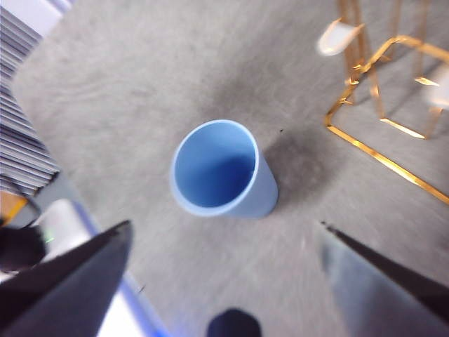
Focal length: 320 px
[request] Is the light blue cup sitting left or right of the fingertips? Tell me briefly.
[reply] Left, I think.
